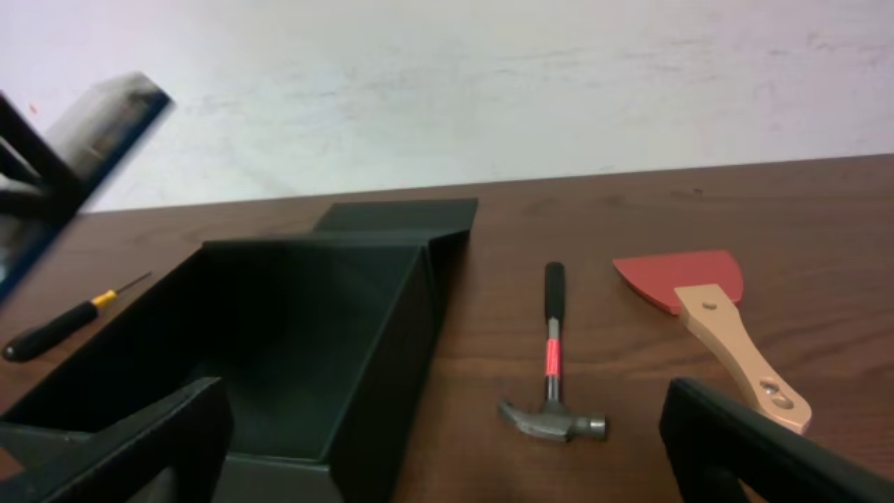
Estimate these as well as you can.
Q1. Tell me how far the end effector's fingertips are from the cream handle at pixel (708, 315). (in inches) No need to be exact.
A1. 12 in

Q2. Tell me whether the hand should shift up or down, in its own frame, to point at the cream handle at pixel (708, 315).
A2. down

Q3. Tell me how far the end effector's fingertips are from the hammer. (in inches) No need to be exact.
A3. 8 in

